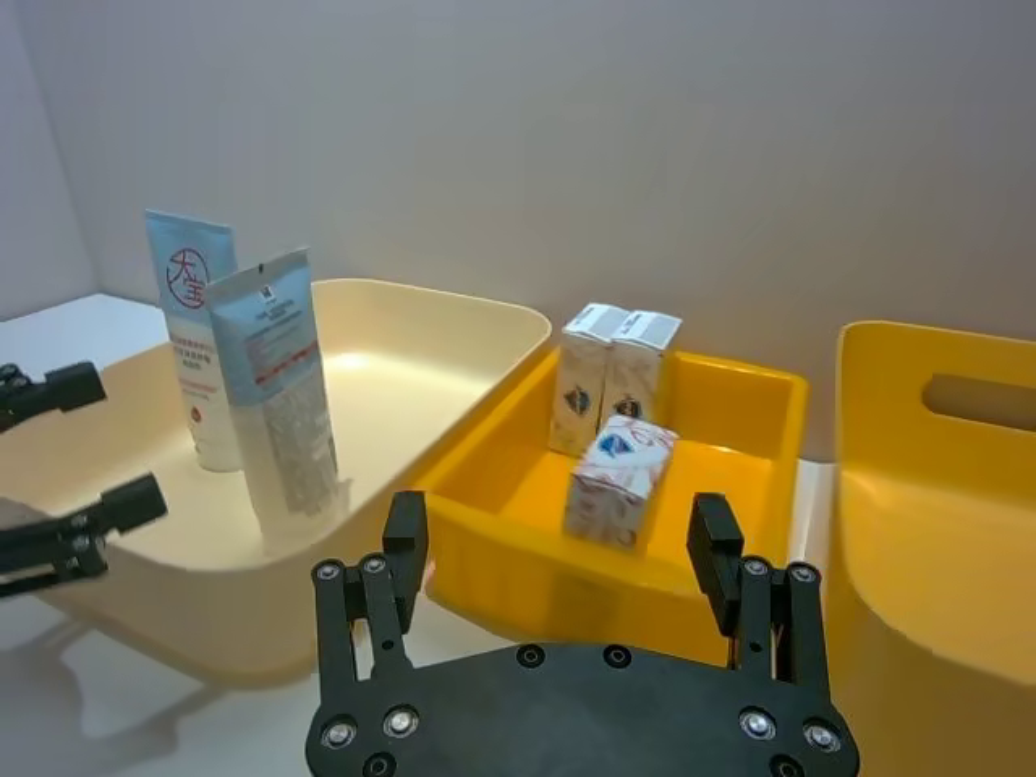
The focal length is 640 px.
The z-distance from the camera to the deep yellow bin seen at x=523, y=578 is 31 cm.
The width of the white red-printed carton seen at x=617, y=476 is 3 cm.
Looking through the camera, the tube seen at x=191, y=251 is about 40 cm away.
